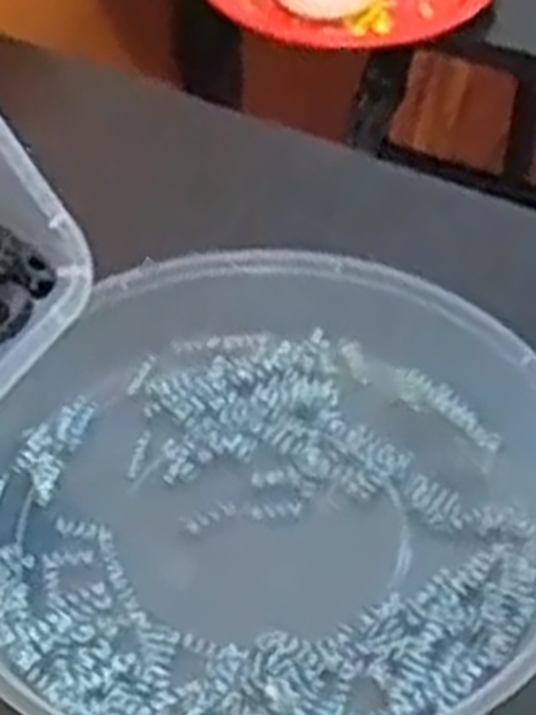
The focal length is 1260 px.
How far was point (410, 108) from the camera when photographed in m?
1.330

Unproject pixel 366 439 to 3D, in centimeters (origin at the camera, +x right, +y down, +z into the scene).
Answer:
(3.9, 3.3, 50.1)

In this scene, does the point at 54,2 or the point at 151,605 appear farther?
the point at 54,2

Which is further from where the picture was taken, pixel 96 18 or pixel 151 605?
pixel 96 18

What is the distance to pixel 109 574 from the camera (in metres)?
0.456

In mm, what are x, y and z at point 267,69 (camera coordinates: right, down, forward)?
(-1, -187, 865)

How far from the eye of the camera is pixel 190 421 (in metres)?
0.511

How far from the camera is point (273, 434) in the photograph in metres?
0.506

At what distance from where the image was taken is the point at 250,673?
42.2 centimetres

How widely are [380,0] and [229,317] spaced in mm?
288

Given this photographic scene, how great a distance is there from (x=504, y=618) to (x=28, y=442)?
19.7 cm

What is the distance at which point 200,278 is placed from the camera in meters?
0.538

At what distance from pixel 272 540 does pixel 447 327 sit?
11.5cm

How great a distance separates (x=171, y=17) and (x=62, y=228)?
0.408m

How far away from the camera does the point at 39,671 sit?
0.422 metres

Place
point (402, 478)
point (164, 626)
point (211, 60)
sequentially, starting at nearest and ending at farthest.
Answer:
point (164, 626) → point (402, 478) → point (211, 60)

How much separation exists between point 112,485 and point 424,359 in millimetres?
137

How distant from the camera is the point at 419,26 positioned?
0.736 metres

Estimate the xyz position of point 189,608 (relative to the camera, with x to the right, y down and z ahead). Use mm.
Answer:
(-28, 91, 449)

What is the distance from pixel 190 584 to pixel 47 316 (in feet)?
0.367

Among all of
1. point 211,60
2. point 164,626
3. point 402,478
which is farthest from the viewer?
point 211,60

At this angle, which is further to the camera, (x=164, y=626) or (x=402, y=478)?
(x=402, y=478)

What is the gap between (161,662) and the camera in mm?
428
